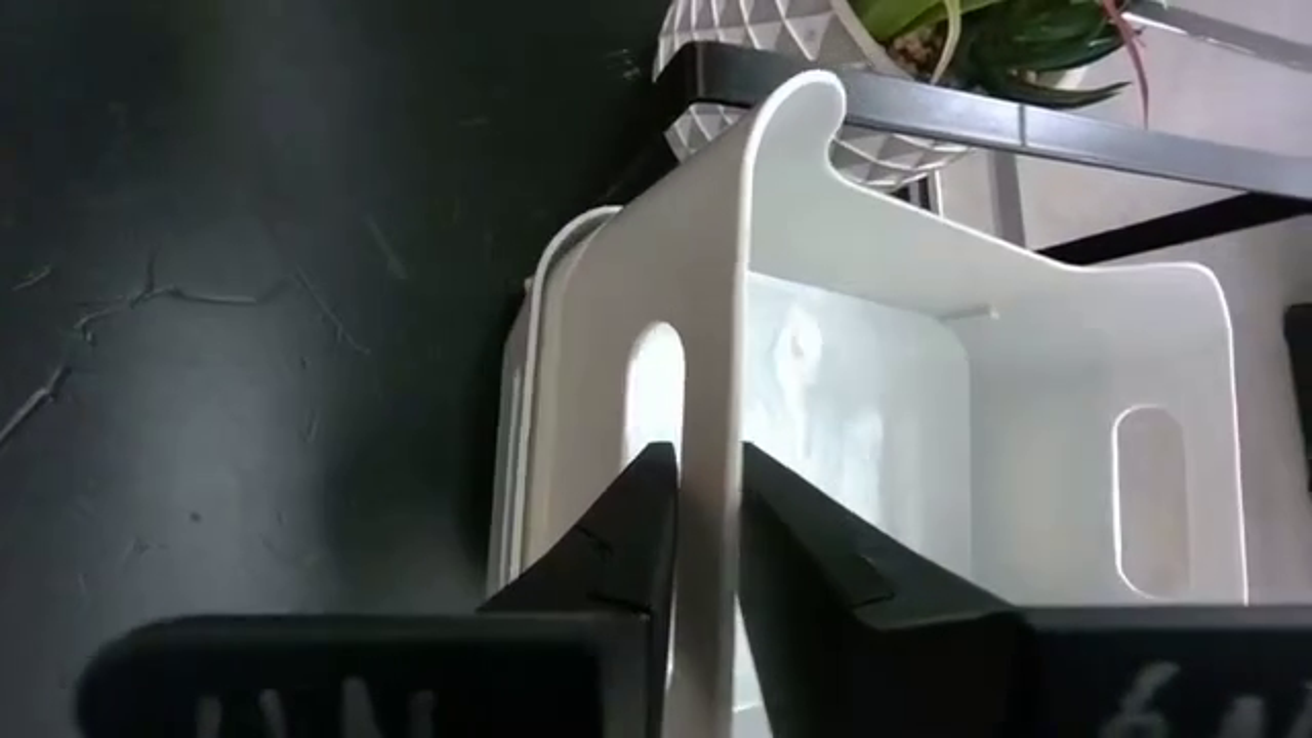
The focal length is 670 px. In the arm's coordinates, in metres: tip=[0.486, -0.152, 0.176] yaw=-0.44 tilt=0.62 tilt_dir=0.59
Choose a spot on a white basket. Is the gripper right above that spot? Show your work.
White basket: pixel (931, 361)
Spot straight below the gripper: (534, 481)
Gap right in the image ≈ 0.135 m
Gap up in the image ≈ 0.045 m
Image right, in the arm's axes = (cos(yaw), sin(yaw)) = (cos(-0.44), sin(-0.44)) = (0.905, -0.426)
Image up, in the arm's axes = (-sin(yaw), cos(yaw)) = (0.426, 0.905)
Move = gap right · image right + gap up · image up = 0.135 · (0.905, -0.426) + 0.045 · (0.426, 0.905) = (0.141, -0.017) m
Goal = tip + move = (0.486, -0.152) + (0.141, -0.017) = (0.627, -0.169) m
Length of the move = √(0.141² + (-0.017)²) = 0.142 m
Lined up (within 0.02 m)? 0.142 ≥ 0.02, so no
